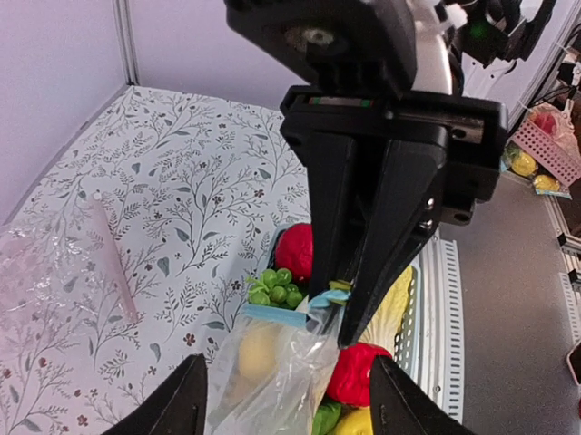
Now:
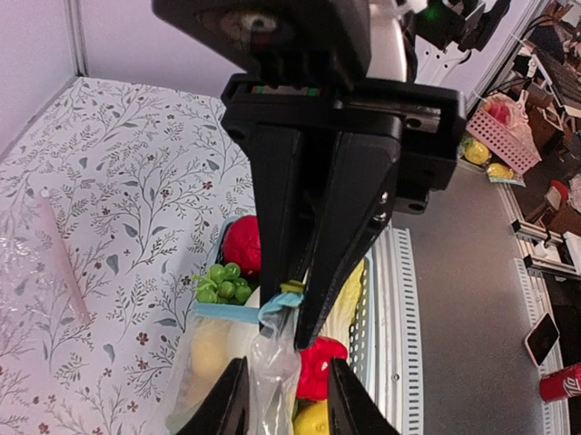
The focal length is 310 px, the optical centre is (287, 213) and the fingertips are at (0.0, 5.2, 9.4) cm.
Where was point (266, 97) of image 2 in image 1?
[322, 107]
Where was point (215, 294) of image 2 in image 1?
[268, 298]
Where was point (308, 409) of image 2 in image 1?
[350, 415]
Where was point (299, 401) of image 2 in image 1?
[341, 407]
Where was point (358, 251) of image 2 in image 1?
[404, 255]
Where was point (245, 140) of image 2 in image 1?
[302, 147]
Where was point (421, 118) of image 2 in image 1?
[466, 128]
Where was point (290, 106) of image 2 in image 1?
[345, 115]
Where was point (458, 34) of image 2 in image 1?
[502, 51]
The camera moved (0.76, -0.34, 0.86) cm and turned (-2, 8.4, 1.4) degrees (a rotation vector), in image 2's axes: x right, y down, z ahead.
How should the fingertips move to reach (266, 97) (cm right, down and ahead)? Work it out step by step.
Match in image 1: (322, 107)
Lens distortion: too large to triangulate
Depth ≈ 11.3 cm
Right of the camera ≈ -0.8 cm
Down from the camera ≈ -4.5 cm
From the fingertips = (right, down, depth) − fingertips = (-0.8, -4.5, 11.3) − (0.0, 5.2, 9.4) = (-0.8, -9.7, 1.9) cm
Between the fingers? no
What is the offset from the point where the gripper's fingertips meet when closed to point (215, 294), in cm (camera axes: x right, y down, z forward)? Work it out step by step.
Match in image 1: (268, 298)
Lens distortion: small
With the camera's turn undone = (268, 298) rotated by (2, -8.4, -1.4) degrees = (224, 289)
Shift in x = 224 − 215 = 9 px, too small to triangulate
Depth ≈ 30.6 cm
Right of the camera ≈ -7.4 cm
Down from the camera ≈ 8.4 cm
From the fingertips = (right, down, depth) − fingertips = (-7.4, 8.4, 30.6) − (0.0, 5.2, 9.4) = (-7.4, 3.2, 21.2) cm
Between the fingers? no
